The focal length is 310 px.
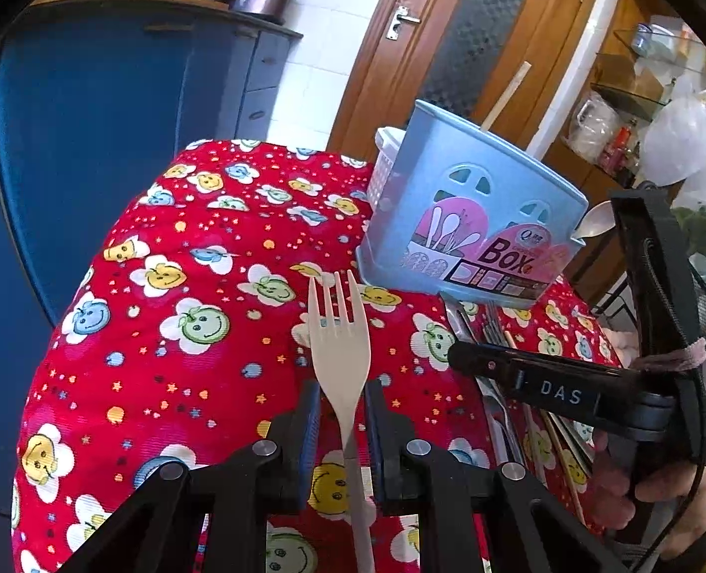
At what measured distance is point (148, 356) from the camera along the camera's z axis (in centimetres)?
12.9

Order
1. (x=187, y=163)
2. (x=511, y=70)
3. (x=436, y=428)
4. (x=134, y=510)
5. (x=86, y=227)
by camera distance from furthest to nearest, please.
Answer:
(x=511, y=70)
(x=86, y=227)
(x=187, y=163)
(x=436, y=428)
(x=134, y=510)

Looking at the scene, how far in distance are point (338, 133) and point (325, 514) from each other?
1.430m

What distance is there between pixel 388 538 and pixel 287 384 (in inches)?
3.61

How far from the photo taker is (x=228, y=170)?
0.990ft

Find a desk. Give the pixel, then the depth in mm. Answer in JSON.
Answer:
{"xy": [102, 376], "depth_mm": 110}

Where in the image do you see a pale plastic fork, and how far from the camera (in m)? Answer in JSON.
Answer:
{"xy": [340, 347], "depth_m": 0.131}

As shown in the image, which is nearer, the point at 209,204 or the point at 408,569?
the point at 408,569

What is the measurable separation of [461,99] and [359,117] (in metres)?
0.470

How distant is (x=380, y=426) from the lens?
0.083 meters

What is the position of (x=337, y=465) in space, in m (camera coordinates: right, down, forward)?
(-0.007, 0.083, 0.127)

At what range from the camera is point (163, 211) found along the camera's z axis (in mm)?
222

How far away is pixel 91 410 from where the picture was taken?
0.097 m

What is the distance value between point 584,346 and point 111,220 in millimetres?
794

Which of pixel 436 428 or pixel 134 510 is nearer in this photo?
pixel 134 510

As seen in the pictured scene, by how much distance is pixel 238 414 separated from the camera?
0.419 ft

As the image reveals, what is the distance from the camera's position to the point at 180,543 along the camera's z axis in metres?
0.041

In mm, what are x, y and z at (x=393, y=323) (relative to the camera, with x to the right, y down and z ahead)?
(26, 23, 196)

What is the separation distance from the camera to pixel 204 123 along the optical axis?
69.6 cm
